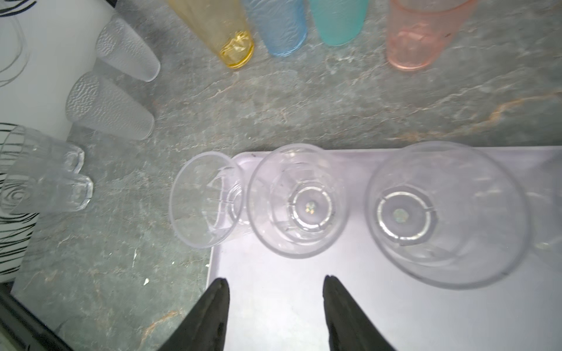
**Suppose a fan blew on the frosted colourless plastic tumbler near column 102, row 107 from the side that faces the centre of the picture. Which way would it get pushed, right or left?**
Left

**After a vertical cut through the gripper's center, which piece, right or left, should I keep to get rid of the frosted colourless plastic tumbler?**
Right

